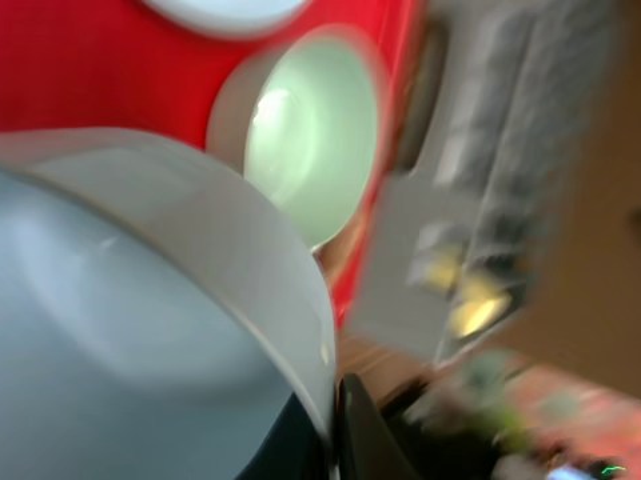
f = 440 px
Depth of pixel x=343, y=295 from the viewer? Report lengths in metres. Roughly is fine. 0.40 m
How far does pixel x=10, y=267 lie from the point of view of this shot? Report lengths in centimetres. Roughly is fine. 11 cm
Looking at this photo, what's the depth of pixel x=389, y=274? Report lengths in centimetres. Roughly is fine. 41 cm
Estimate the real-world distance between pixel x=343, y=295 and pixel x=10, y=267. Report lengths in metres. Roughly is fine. 0.30 m
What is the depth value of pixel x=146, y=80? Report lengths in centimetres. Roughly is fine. 20 cm
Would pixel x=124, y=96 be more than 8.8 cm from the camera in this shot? yes
